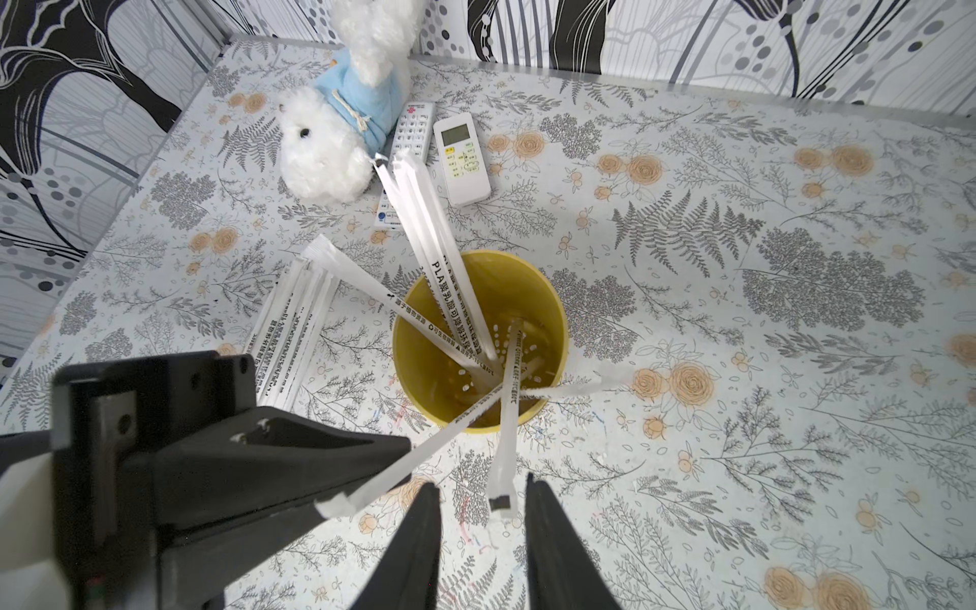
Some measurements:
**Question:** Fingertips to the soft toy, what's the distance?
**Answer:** 16.8 inches

